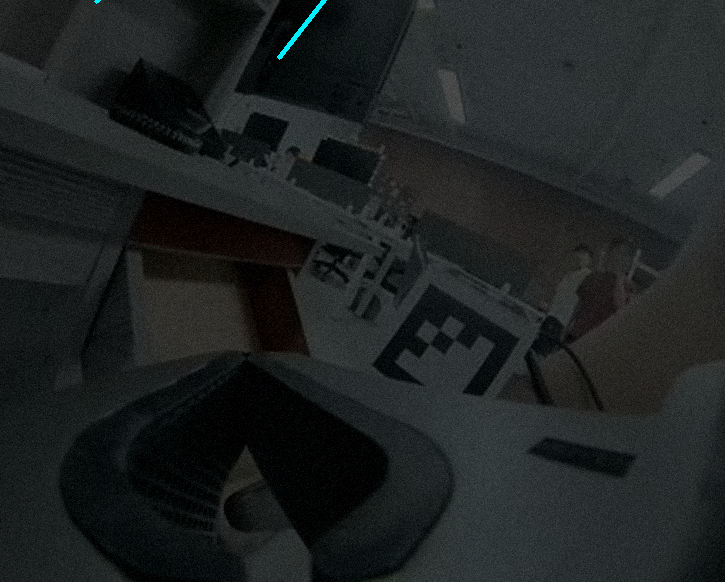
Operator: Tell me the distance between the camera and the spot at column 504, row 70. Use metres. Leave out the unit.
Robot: 2.961
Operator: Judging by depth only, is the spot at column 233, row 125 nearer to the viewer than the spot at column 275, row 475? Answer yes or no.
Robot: no
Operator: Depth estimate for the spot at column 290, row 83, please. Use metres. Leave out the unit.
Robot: 0.891
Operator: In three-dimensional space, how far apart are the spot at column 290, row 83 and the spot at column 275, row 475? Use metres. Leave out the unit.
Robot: 1.096
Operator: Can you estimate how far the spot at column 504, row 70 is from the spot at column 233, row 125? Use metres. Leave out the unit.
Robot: 3.161
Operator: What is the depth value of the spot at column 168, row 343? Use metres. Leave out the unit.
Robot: 0.233
